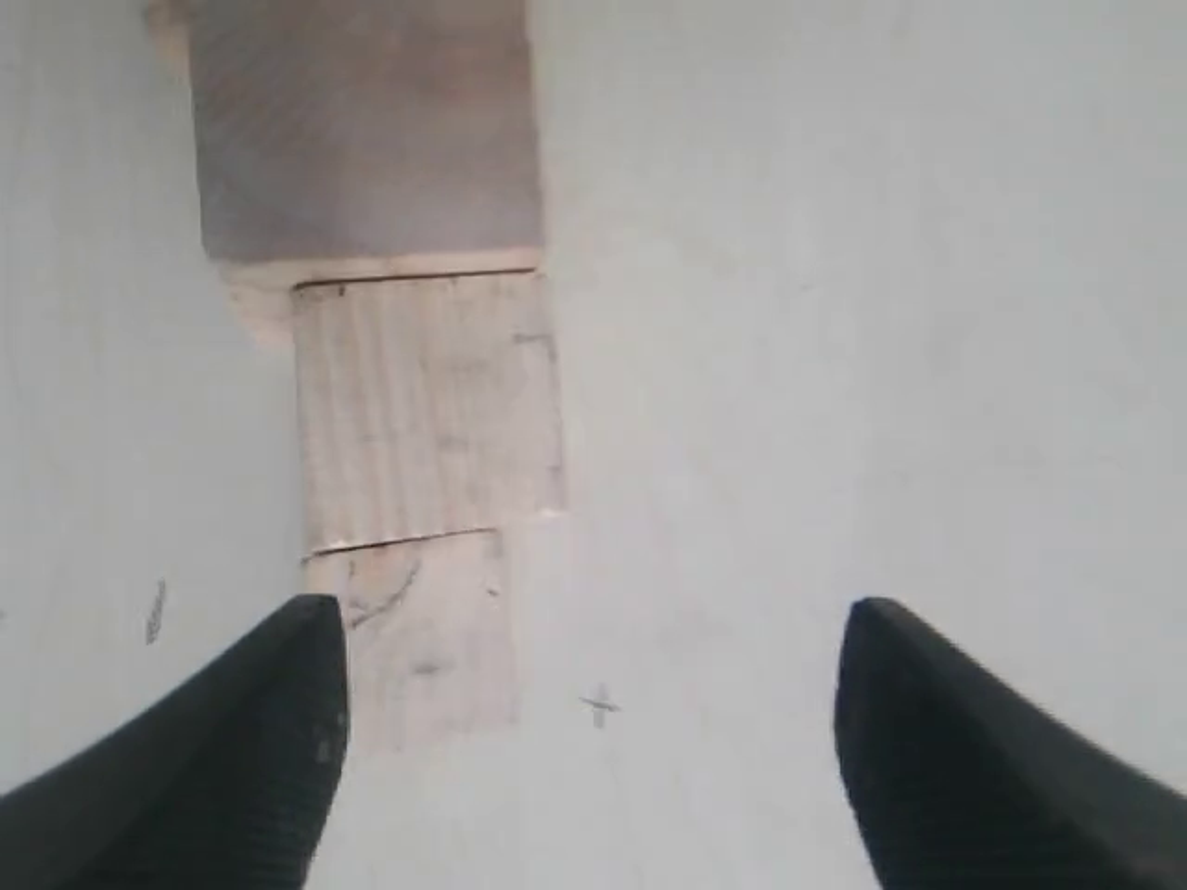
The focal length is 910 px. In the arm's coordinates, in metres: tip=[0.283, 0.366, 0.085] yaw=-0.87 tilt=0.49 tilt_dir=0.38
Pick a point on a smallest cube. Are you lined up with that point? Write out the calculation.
Smallest cube: at (431, 636)
Spot straight below the gripper: (508, 584)
Error right in the image ≈ -0.019 m
Error up in the image ≈ -0.005 m
Image right, in the arm's axes = (cos(yaw), sin(yaw)) = (cos(-0.87), sin(-0.87)) = (0.645, -0.764)
Image up, in the arm's axes = (-sin(yaw), cos(yaw)) = (0.764, 0.645)
Move = error right × image right + error up × image up = -0.019 × (0.645, -0.764) + (-0.005) × (0.764, 0.645) = (-0.016, 0.011) m
Target = tip + move = (0.283, 0.366) + (-0.016, 0.011) = (0.267, 0.377) m
Length of the move = √((-0.016)² + 0.011²) = 0.019 m
Lined up (within 0.02 m)? 0.019 < 0.02, so yes
